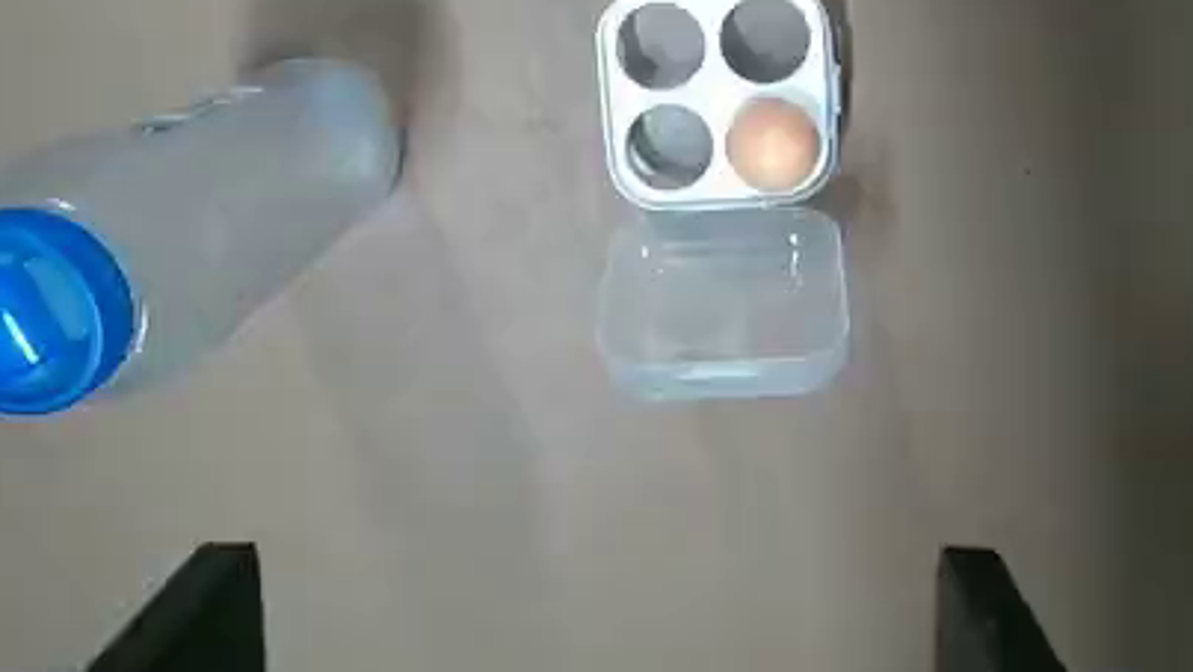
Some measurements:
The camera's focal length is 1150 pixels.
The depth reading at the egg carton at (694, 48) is 53.0 centimeters.
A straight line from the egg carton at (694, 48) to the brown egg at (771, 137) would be 5.7 centimeters long.
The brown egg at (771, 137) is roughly 4.2 centimeters across.
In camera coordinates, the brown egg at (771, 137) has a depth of 51.1 centimeters.
